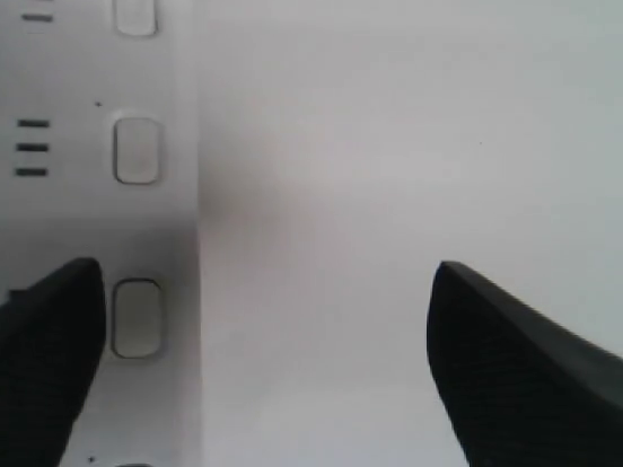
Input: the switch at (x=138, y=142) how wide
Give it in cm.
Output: 1.1cm
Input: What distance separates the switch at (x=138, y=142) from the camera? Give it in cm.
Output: 14.6cm
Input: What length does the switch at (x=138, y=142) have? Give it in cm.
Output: 1.8cm
